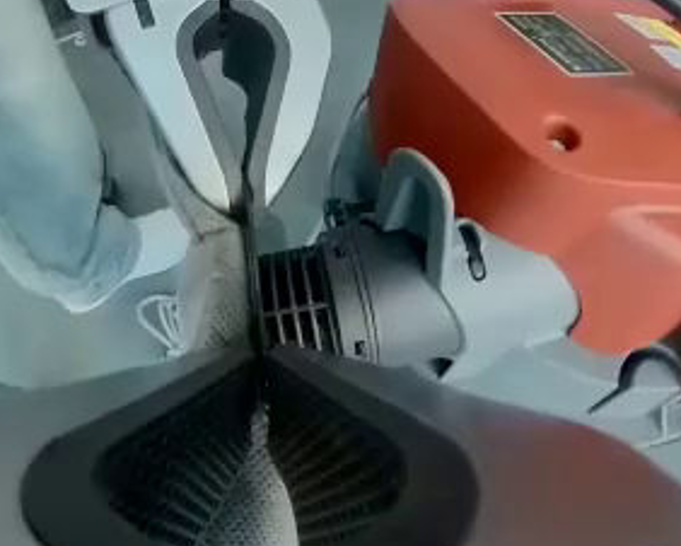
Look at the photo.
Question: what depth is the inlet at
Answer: 12.8 cm.

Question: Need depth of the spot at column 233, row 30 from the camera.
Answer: 12.8 cm.

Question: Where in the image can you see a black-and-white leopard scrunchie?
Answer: The camera can't see the black-and-white leopard scrunchie from here.

